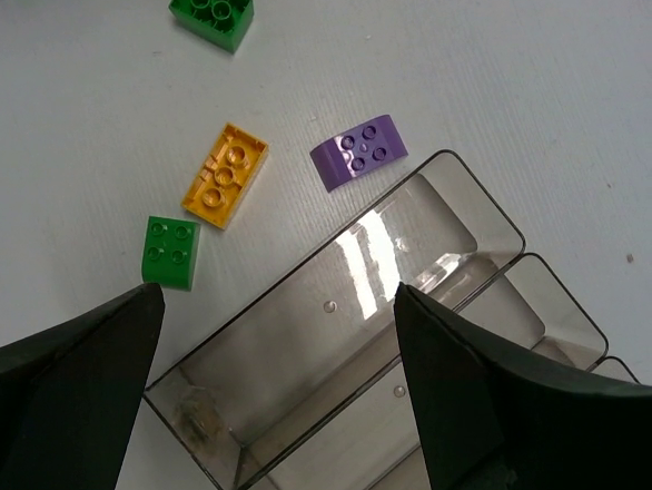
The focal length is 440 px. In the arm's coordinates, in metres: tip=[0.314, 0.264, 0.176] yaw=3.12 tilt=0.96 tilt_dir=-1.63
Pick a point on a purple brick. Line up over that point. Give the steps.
Purple brick: at (368, 145)
Going straight down, the gripper lands at: (275, 284)
Gap right in the picture ~ 0.062 m
Gap up in the picture ~ 0.094 m
Picture right, in the arm's axes = (cos(yaw), sin(yaw)) = (cos(3.12), sin(3.12)) = (-1.000, 0.022)
Picture up, in the arm's axes = (-sin(yaw), cos(yaw)) = (-0.022, -1.000)
Move = gap right * picture right + gap up * picture up = 0.062 * (-1.000, 0.022) + 0.094 * (-0.022, -1.000) = (-0.064, -0.093) m
New position = tip + move = (0.314, 0.264) + (-0.064, -0.093) = (0.250, 0.171) m
Length of the move = sqrt((-0.064)**2 + (-0.093)**2) = 0.113 m
Lined up before the move (within 0.02 m)? 0.113 >= 0.02, so no
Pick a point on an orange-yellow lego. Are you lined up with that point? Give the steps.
Orange-yellow lego: at (233, 164)
Going straight down, the gripper lands at: (275, 284)
Gap right in the picture ~ -0.029 m
Gap up in the picture ~ 0.079 m
Picture right, in the arm's axes = (cos(yaw), sin(yaw)) = (cos(3.12), sin(3.12)) = (-1.000, 0.022)
Picture up, in the arm's axes = (-sin(yaw), cos(yaw)) = (-0.022, -1.000)
Move = gap right * picture right + gap up * picture up = -0.029 * (-1.000, 0.022) + 0.079 * (-0.022, -1.000) = (0.027, -0.080) m
New position = tip + move = (0.314, 0.264) + (0.027, -0.080) = (0.341, 0.184) m
Length of the move = sqrt(0.027**2 + (-0.080)**2) = 0.084 m
Lined up (within 0.02 m)? 0.084 >= 0.02, so no
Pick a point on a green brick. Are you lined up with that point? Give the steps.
Green brick: at (215, 11)
Going straight down, the gripper lands at: (275, 284)
Gap right in the picture ~ -0.043 m
Gap up in the picture ~ 0.185 m
Picture right, in the arm's axes = (cos(yaw), sin(yaw)) = (cos(3.12), sin(3.12)) = (-1.000, 0.022)
Picture up, in the arm's axes = (-sin(yaw), cos(yaw)) = (-0.022, -1.000)
Move = gap right * picture right + gap up * picture up = -0.043 * (-1.000, 0.022) + 0.185 * (-0.022, -1.000) = (0.039, -0.186) m
New position = tip + move = (0.314, 0.264) + (0.039, -0.186) = (0.353, 0.078) m
Length of the move = sqrt(0.039**2 + (-0.186)**2) = 0.190 m
Lined up (within 0.02 m)? 0.190 >= 0.02, so no
